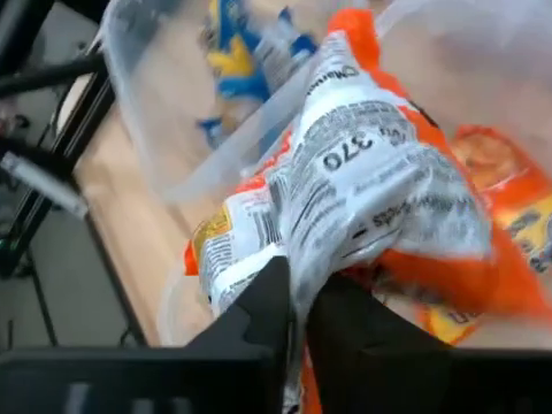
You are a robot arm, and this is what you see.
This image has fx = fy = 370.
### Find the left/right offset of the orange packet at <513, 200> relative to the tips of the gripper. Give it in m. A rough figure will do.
Right by 0.15 m.

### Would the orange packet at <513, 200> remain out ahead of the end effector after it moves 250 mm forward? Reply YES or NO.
NO.

